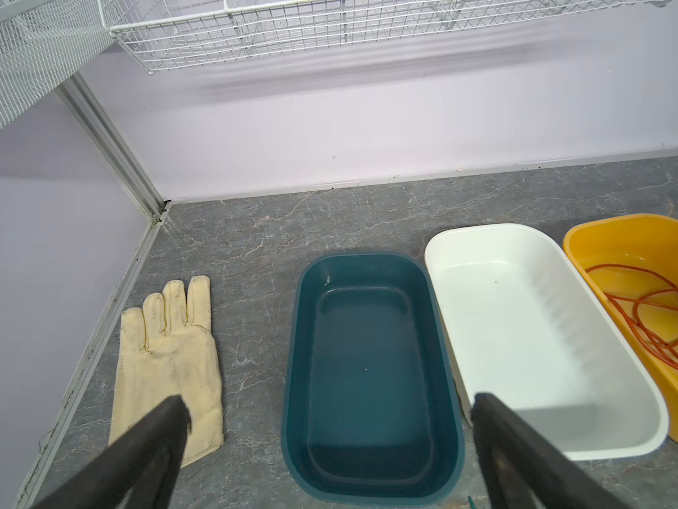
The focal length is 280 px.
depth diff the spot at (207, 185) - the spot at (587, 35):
151 millimeters
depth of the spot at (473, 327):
379 millimeters
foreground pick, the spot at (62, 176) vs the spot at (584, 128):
the spot at (62, 176)
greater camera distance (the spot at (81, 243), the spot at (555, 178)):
the spot at (555, 178)
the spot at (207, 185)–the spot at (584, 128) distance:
733 millimeters
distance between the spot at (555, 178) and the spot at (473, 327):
345 millimeters
